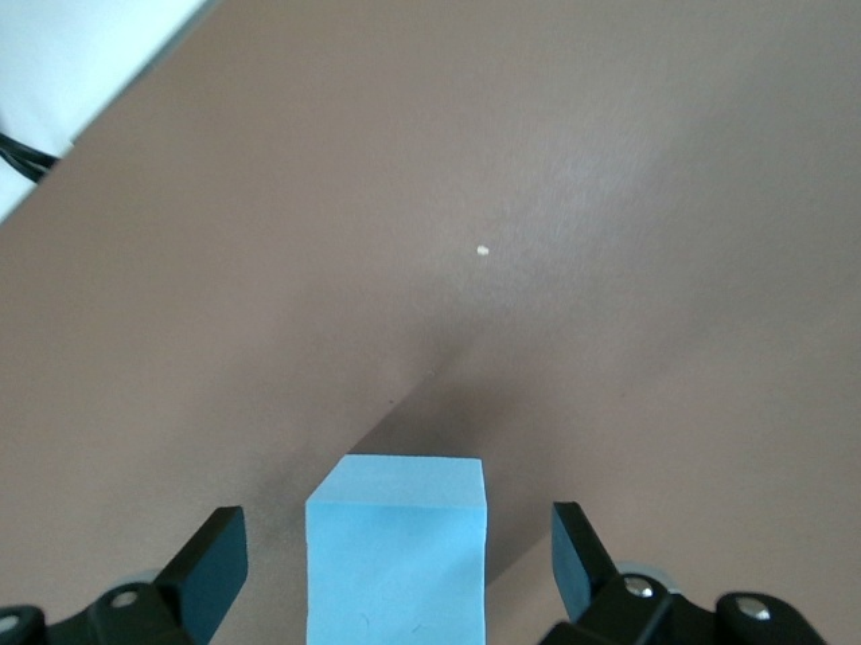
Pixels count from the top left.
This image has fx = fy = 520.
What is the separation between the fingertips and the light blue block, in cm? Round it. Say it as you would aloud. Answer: One centimetre
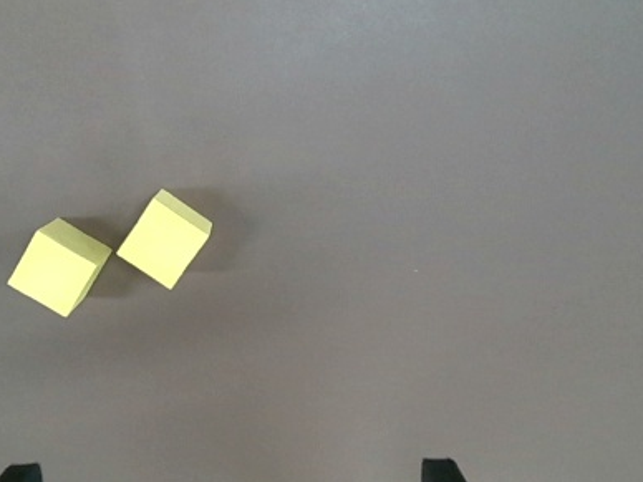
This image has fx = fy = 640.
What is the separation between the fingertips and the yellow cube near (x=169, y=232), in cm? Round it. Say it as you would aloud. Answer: Forty-three centimetres
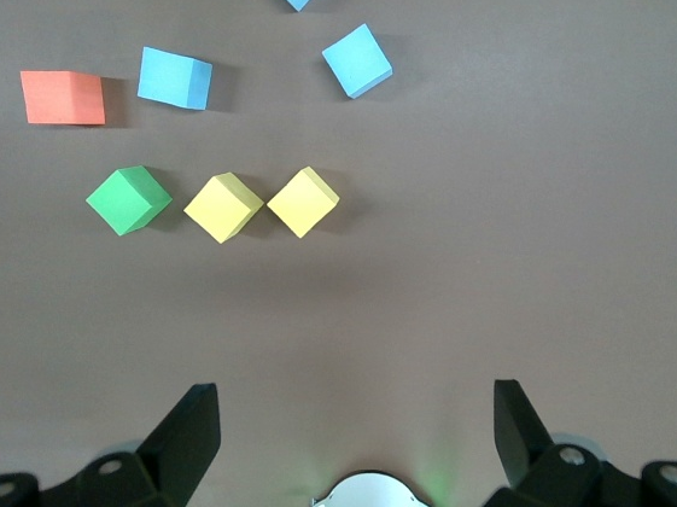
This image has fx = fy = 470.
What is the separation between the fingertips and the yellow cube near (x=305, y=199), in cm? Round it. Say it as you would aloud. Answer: Forty-three centimetres
